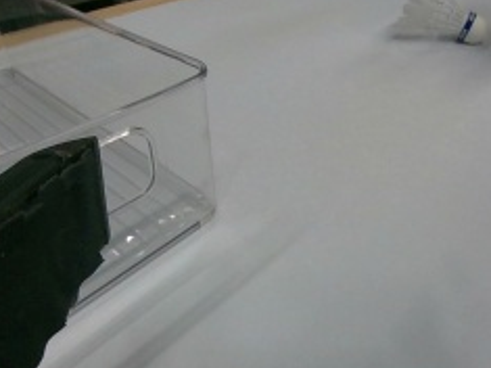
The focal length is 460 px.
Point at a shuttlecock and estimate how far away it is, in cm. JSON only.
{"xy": [437, 15], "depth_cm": 41.1}
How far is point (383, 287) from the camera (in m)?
0.19
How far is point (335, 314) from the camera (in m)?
0.18
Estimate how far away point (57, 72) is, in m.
0.30
